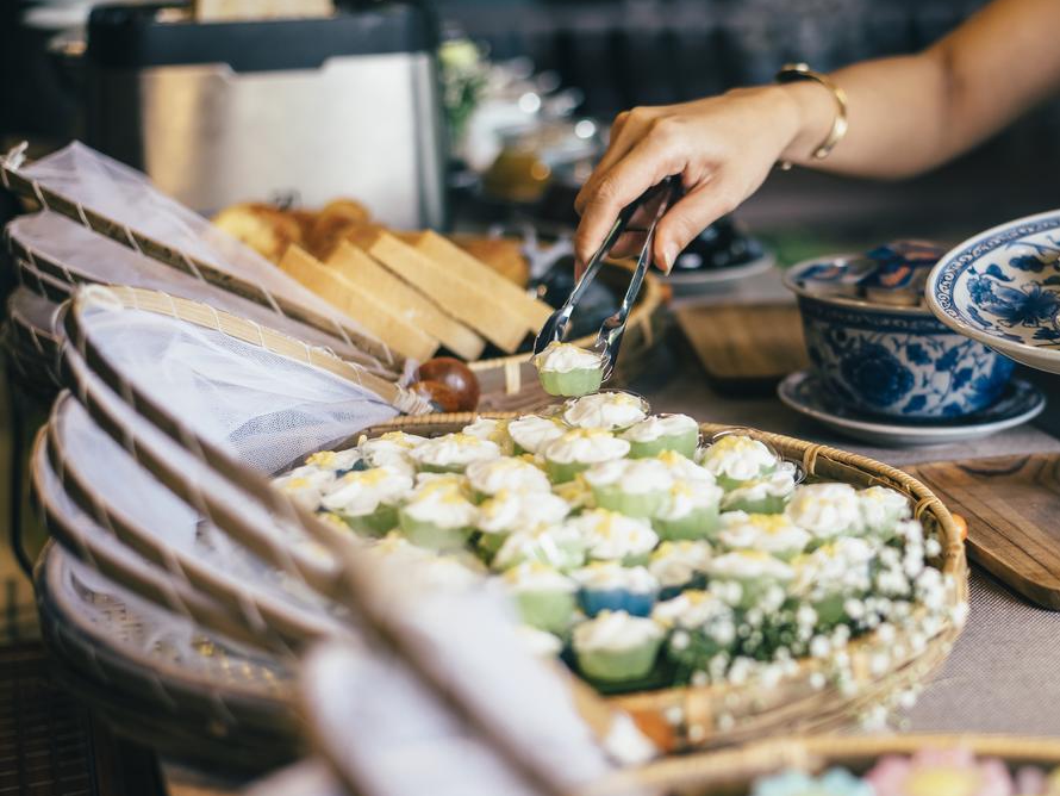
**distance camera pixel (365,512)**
104.0 centimetres.

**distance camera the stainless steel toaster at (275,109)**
162.0 centimetres.

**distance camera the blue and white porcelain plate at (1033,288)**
129.0 centimetres.

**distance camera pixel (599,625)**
94.9 centimetres.

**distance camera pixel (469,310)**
140.4 centimetres.

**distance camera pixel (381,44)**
163.8 centimetres.

